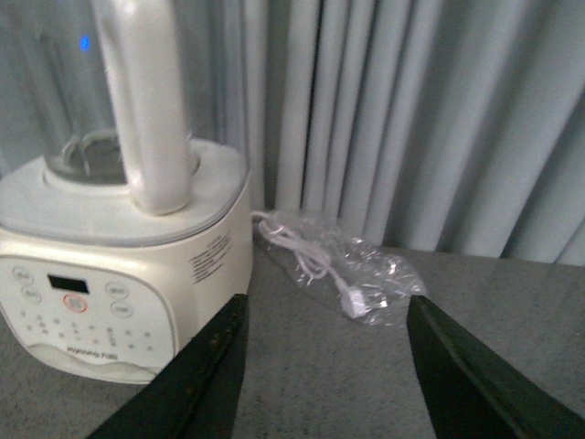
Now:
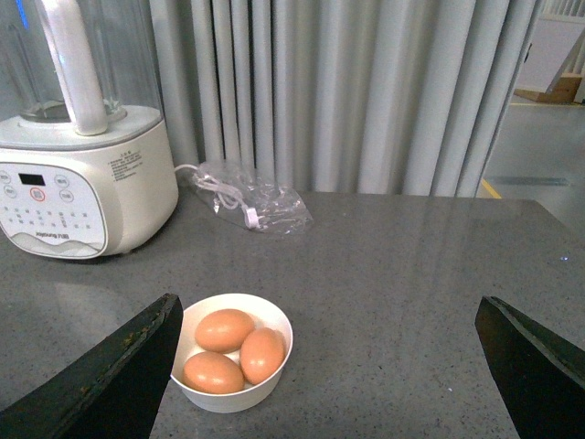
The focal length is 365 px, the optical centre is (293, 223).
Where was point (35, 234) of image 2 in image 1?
[65, 349]
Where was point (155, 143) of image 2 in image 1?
[244, 211]
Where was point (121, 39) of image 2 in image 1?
[191, 48]
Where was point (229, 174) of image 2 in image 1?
[314, 229]
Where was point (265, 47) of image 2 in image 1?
[389, 69]
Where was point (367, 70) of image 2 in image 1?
[511, 106]
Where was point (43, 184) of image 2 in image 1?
[86, 291]
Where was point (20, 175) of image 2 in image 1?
[50, 277]
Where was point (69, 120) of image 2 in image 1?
[124, 181]
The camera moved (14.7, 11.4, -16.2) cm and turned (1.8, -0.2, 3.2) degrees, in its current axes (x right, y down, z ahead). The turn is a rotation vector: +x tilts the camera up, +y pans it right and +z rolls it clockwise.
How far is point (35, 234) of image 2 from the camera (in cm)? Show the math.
Match in image 1: (65, 349)
Lens distortion: small
Corrected for the turn = (65, 349) rotated by (-1.8, 0.2, -3.2) degrees = (72, 374)
Shift in y = 374 - 234 = 140 px
Pixels from centre = 374 - 223 = 151 px
Depth = (focal length * move down - pixels from centre * move ahead) / shift = (365 * 11.4 - 151 * (-16.2)) / 140 = (4161 - (-2446.2)) / 140 = 6607.2 / 140 = 47.2 cm
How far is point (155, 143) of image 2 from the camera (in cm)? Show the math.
Match in image 1: (244, 211)
Lens distortion: small
Corrected for the turn = (244, 211) rotated by (-1.8, 0.2, -3.2) degrees = (245, 225)
Shift in x = 245 - 155 = 90 px
Pixels from centre = 245 - 293 = -48 px
Depth = (focal length * move right - pixels from centre * move ahead) / shift = (365 * 14.7 - (-48) * (-16.2)) / 90 = (5365.5 - 777.6) / 90 = 4587.9 / 90 = 51.0 cm
